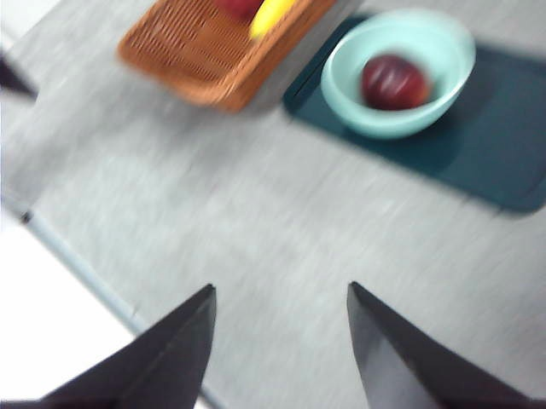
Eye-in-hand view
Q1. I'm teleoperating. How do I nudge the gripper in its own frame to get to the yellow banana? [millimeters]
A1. 11 millimetres left, 112 millimetres up and 364 millimetres forward

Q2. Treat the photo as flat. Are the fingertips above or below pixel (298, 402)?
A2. above

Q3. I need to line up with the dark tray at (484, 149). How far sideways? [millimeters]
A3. 174 millimetres right

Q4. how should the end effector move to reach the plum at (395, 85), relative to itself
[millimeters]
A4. 97 millimetres right, 47 millimetres up and 234 millimetres forward

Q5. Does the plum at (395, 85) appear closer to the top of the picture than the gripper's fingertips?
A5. yes

